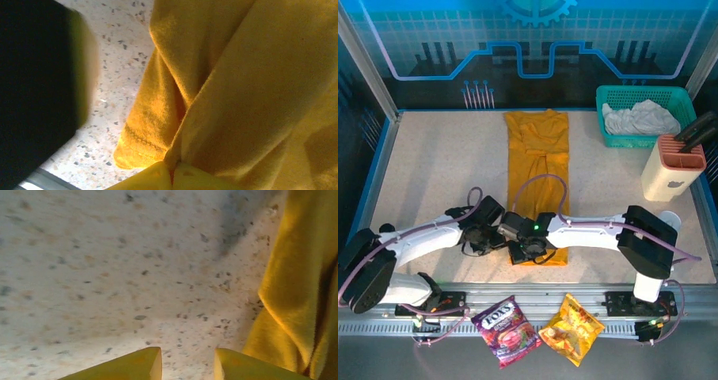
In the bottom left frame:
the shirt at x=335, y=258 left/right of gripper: Right.
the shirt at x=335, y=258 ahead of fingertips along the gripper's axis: 3.4 cm.
